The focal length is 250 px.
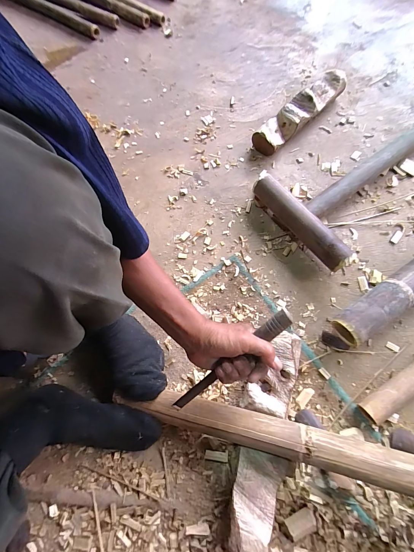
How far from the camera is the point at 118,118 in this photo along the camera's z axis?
2.288 feet

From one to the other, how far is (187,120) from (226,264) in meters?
0.43

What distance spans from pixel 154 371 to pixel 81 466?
22.0 centimetres

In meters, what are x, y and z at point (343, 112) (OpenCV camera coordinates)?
(0.369, -0.442, 0.676)

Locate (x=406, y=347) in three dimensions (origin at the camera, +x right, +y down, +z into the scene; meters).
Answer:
(0.397, 0.143, 0.498)

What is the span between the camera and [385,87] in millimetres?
694

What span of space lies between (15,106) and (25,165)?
0.164ft

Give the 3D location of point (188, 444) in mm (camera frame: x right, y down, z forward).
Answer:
(-33, 312, 463)

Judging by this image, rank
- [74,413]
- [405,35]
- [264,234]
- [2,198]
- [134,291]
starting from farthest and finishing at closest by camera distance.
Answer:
[405,35], [264,234], [74,413], [134,291], [2,198]

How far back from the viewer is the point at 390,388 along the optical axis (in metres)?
0.45

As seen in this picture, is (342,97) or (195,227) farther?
(342,97)

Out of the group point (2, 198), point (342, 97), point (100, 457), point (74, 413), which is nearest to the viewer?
point (2, 198)

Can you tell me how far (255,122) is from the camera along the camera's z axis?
0.68m

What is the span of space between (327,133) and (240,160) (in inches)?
9.73

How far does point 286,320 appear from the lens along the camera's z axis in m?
0.35

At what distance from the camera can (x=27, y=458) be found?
13.02 inches

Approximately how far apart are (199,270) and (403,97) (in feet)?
2.41

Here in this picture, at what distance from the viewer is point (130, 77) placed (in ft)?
2.46

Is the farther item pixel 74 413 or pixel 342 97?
pixel 342 97

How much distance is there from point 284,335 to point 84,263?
0.40 meters

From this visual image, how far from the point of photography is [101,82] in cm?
73.1

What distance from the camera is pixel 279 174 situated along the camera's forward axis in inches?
24.82

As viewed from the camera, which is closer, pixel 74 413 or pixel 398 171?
pixel 74 413
